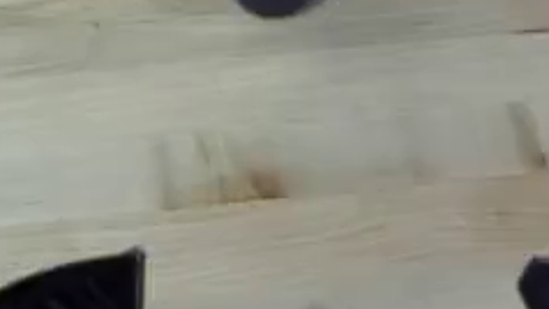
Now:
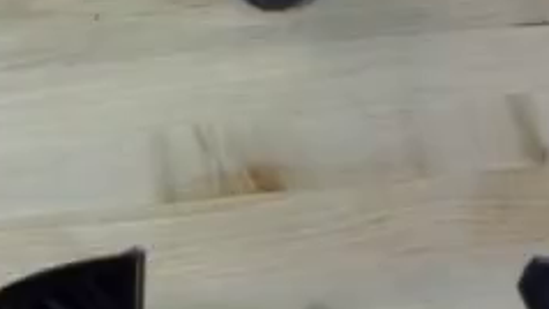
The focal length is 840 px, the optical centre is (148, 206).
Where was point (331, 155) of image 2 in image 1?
[331, 162]
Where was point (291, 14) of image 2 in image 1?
[291, 22]
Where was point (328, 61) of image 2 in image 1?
[328, 68]
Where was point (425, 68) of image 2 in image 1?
[425, 75]
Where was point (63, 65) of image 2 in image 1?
[64, 73]
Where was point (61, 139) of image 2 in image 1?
[61, 146]
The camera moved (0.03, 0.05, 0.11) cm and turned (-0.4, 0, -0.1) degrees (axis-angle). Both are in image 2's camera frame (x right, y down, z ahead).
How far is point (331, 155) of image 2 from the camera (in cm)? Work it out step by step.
Same point in image 1: (331, 162)
Lens distortion: small
Corrected for the turn = (331, 162) rotated by (0.4, 0, 0.1) degrees = (331, 156)
Parallax in y = 156 - 155 = 1 px, too small to triangulate
Depth: about 50.7 cm
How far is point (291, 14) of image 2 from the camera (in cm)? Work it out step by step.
Same point in image 1: (291, 22)
Lens distortion: small
Corrected for the turn = (291, 22) rotated by (0.4, 0, 0.1) degrees = (292, 16)
Parallax in y = 16 - 14 = 2 px, too small to triangulate
Depth: about 52.4 cm
